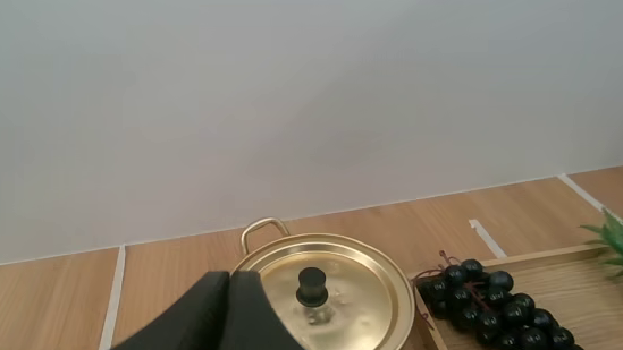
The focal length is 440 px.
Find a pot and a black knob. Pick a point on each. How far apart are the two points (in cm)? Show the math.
Pot: pixel (337, 293), depth ≈ 38.8 cm
Black knob: pixel (312, 295), depth ≈ 37.2 cm
Difference in the image plane ≈ 2.3 cm
Depth difference = 38.8 - 37.2 = 1.6 cm
Total distance = √(difference in the image plane² + depth difference²) = √(2.3² + 1.6²) = 2.8 cm
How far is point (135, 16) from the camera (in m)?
0.419
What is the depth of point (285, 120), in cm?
51.0
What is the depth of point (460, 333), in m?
0.418
